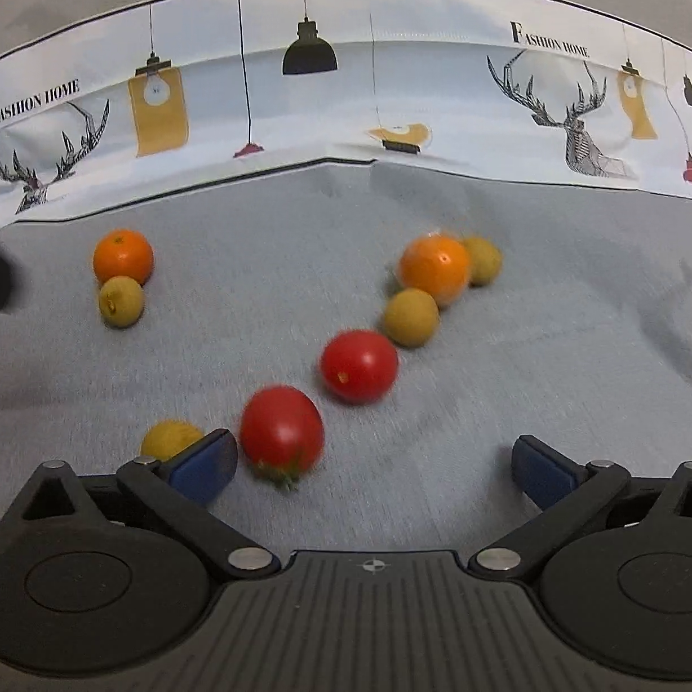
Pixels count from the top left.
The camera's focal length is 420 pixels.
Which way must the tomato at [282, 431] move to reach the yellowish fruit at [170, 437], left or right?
left

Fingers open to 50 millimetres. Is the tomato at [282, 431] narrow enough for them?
Yes.

